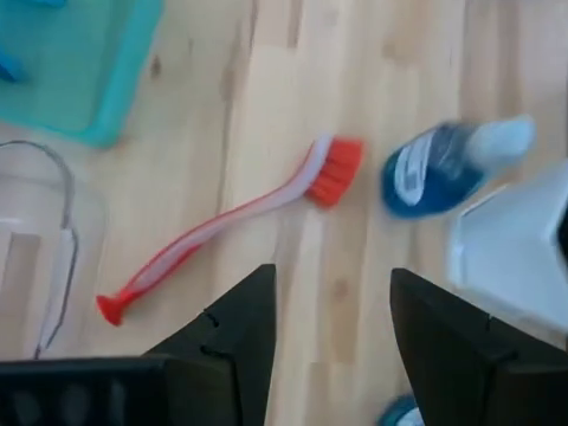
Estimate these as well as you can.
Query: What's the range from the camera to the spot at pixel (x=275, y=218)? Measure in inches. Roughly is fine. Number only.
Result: 14
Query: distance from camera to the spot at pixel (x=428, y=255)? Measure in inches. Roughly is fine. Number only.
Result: 15
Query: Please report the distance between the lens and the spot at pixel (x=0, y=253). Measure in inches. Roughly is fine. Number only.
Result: 13
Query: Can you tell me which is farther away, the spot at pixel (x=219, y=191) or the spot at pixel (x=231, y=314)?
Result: spot at pixel (x=219, y=191)
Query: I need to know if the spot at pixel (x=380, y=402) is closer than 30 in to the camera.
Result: yep
